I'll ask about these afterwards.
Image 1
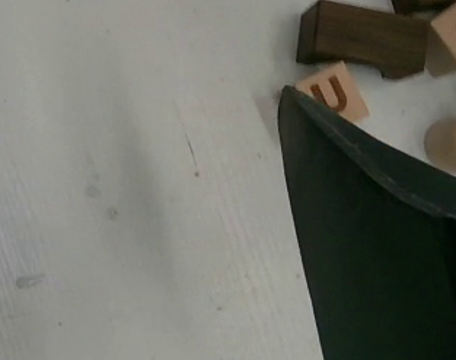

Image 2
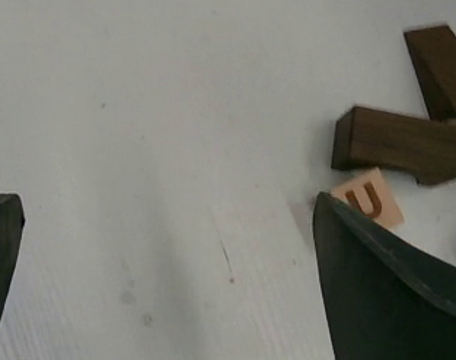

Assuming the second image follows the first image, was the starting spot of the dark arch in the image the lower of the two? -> no
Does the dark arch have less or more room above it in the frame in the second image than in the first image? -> more
